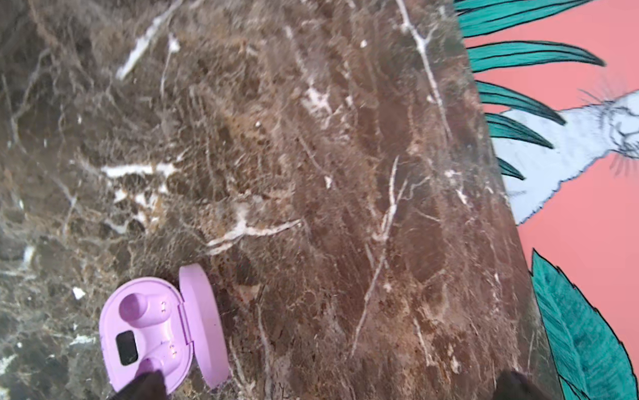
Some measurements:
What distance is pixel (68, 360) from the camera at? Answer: About 181 millimetres.
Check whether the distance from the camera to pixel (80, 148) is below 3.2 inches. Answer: No.
